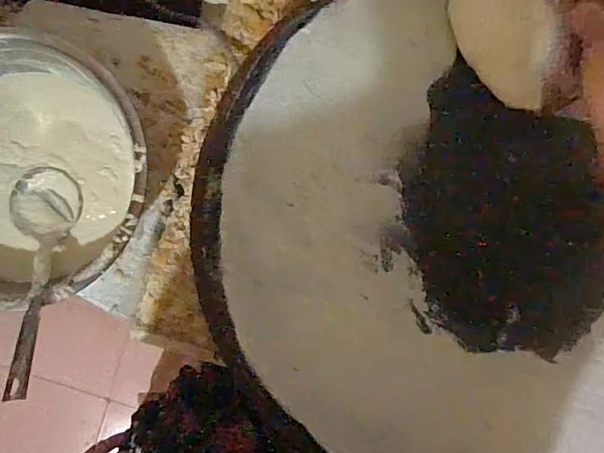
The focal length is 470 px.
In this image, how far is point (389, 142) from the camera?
1.610 feet

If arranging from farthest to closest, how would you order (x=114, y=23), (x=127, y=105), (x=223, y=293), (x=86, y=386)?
1. (x=86, y=386)
2. (x=114, y=23)
3. (x=127, y=105)
4. (x=223, y=293)

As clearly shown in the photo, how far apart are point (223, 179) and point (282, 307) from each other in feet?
0.459

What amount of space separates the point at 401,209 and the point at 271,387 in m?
0.215

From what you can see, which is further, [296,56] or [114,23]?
[114,23]

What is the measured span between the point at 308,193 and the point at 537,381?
0.924 feet

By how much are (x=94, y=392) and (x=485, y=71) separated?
119.8 cm

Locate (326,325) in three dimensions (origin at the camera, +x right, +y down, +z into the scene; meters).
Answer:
(0.020, 0.097, 0.469)

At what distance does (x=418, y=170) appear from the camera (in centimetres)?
49.3

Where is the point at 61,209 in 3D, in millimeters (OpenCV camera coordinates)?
(-380, -26, 692)

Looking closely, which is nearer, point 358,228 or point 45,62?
point 358,228

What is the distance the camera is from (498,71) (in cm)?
49.6

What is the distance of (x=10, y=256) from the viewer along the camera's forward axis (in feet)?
2.187

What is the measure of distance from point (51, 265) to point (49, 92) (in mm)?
284

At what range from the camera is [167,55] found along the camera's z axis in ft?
2.455

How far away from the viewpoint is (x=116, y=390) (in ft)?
4.109

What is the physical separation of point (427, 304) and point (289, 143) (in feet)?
0.674

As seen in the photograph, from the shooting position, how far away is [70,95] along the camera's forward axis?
71.4 centimetres

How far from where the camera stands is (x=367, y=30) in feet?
1.610

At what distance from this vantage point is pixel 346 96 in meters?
0.485

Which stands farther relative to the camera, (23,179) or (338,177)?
(23,179)

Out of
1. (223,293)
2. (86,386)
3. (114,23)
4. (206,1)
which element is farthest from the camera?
(86,386)

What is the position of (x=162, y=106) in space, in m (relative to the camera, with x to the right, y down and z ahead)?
(-0.228, -0.194, 0.743)
